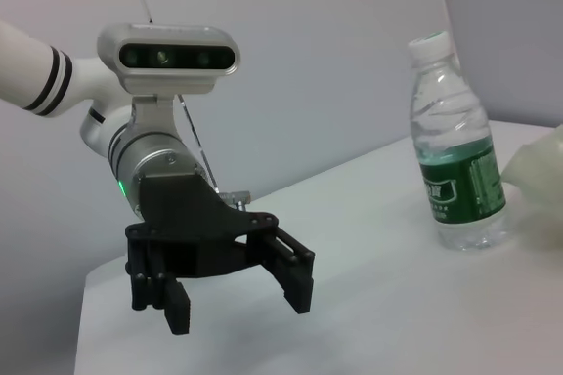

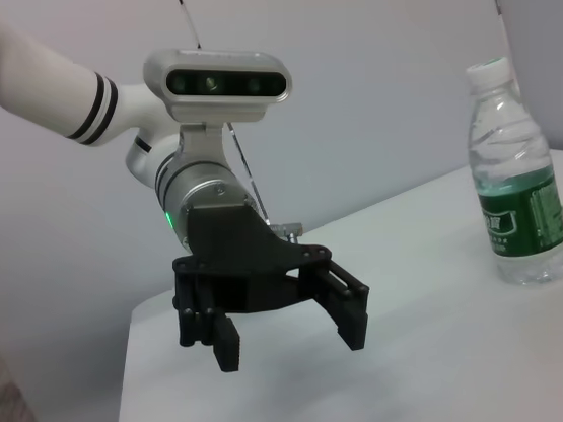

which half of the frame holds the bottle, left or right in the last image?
right

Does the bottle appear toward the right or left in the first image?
right

